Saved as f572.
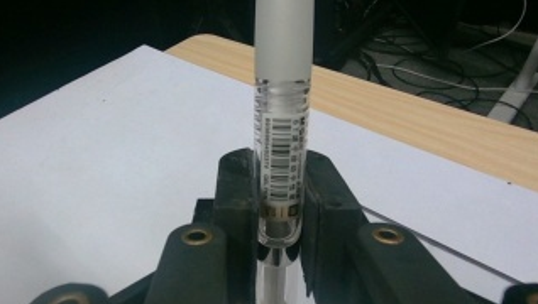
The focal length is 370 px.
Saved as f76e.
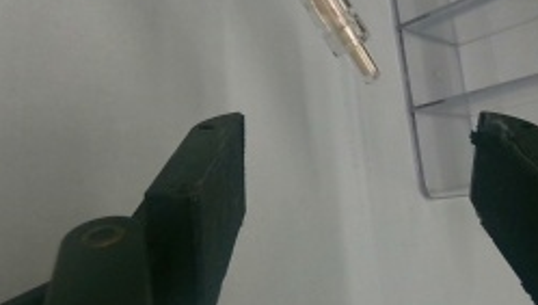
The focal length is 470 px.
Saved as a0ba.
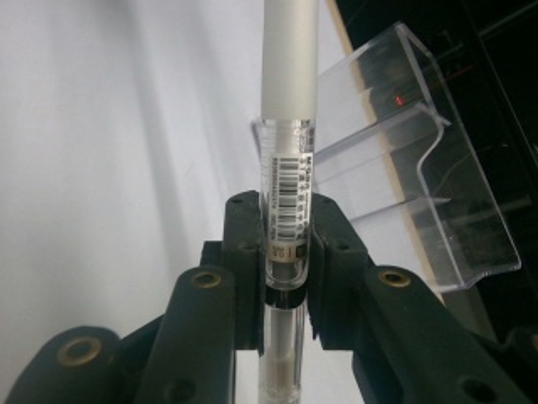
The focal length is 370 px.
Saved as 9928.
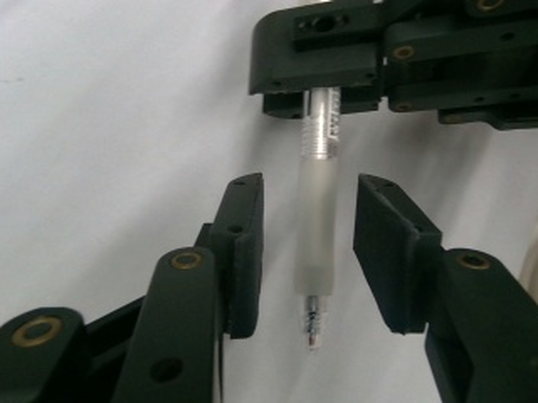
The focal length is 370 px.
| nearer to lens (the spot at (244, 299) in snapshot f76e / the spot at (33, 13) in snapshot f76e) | the spot at (33, 13) in snapshot f76e |
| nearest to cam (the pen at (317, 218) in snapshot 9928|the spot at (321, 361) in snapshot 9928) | the pen at (317, 218) in snapshot 9928 |
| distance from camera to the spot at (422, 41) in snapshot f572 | 175 centimetres |
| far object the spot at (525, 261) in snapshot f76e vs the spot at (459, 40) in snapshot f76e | the spot at (459, 40) in snapshot f76e |
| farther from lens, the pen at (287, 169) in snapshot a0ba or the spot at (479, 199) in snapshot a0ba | the spot at (479, 199) in snapshot a0ba |
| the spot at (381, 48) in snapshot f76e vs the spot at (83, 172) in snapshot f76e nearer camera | the spot at (83, 172) in snapshot f76e |
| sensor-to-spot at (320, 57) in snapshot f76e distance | 19 centimetres |
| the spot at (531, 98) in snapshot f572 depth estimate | 138 centimetres |
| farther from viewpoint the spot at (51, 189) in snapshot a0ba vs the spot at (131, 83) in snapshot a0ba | the spot at (131, 83) in snapshot a0ba |
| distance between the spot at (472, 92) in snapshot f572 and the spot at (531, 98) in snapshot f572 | 18 centimetres |
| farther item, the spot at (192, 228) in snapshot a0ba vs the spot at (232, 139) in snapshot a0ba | the spot at (232, 139) in snapshot a0ba |
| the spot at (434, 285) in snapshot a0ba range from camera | 17 centimetres |
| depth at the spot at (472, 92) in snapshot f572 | 143 centimetres |
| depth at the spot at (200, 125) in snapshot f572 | 33 centimetres |
